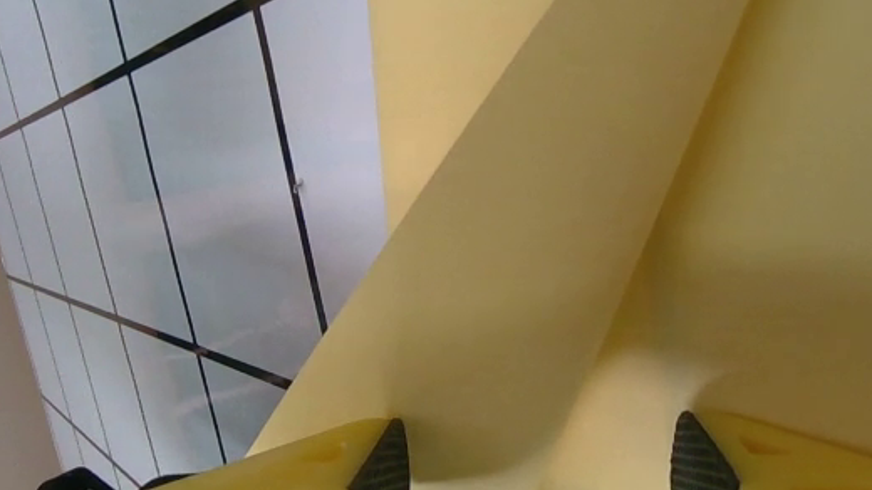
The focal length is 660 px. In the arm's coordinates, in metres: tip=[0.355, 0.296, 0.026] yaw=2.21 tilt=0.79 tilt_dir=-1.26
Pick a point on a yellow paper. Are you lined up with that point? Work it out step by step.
Yellow paper: pixel (470, 333)
Spot straight below the gripper: (542, 449)
Gap right in the image ≈ -0.006 m
Gap up in the image ≈ 0.018 m
Image right, in the arm's axes = (cos(yaw), sin(yaw)) = (cos(2.21), sin(2.21)) = (-0.597, 0.803)
Image up, in the arm's axes = (-sin(yaw), cos(yaw)) = (-0.803, -0.597)
Move = gap right * image right + gap up * image up = -0.006 * (-0.597, 0.803) + 0.018 * (-0.803, -0.597) = (-0.011, -0.016) m
New position = tip + move = (0.355, 0.296) + (-0.011, -0.016) = (0.344, 0.280) m
Length of the move = sqrt((-0.011)^2 + (-0.016)^2) = 0.019 m
Lined up (within 0.02 m)? 0.019 < 0.02, so yes
